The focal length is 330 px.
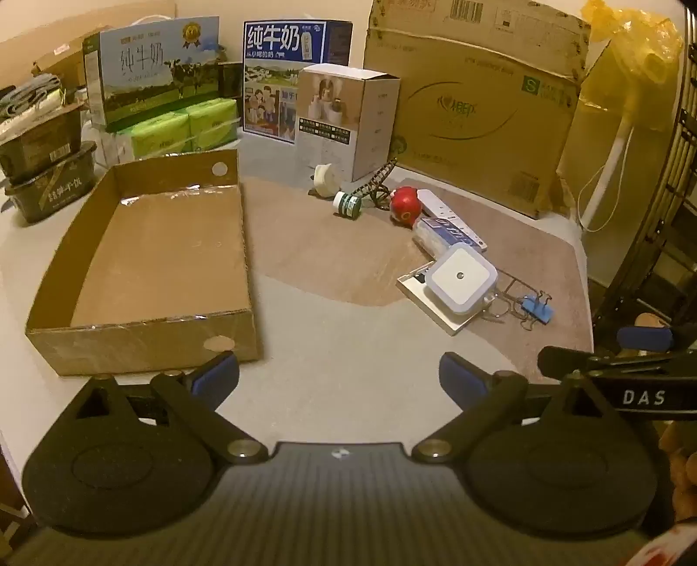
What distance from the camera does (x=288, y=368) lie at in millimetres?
269

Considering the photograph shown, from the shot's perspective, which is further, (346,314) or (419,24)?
(419,24)

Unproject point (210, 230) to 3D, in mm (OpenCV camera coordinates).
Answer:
(-169, -57, 398)

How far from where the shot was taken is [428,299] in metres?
0.35

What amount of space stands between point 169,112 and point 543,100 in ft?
2.26

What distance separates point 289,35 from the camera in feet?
1.66

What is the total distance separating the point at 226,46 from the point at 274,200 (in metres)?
1.39

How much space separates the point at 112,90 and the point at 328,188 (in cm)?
43.7

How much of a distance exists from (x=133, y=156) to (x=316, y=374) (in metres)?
0.49

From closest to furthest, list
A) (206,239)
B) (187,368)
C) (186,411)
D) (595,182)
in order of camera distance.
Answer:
(186,411), (187,368), (206,239), (595,182)

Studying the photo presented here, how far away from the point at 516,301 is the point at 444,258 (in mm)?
120

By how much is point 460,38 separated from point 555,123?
0.704 ft

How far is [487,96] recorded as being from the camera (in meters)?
0.45

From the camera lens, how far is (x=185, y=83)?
20.60 inches

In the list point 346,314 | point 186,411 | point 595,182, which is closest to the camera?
point 186,411

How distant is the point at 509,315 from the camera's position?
34.4cm

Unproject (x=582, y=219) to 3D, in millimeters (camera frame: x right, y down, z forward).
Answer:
(809, -184, 849)

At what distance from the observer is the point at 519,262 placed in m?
0.42

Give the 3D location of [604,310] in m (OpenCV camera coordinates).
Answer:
(0.922, 0.124, 0.845)

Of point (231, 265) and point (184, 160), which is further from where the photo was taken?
point (184, 160)

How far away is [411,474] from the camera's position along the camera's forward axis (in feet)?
0.17

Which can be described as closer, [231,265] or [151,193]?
[231,265]

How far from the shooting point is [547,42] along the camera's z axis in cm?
33.9
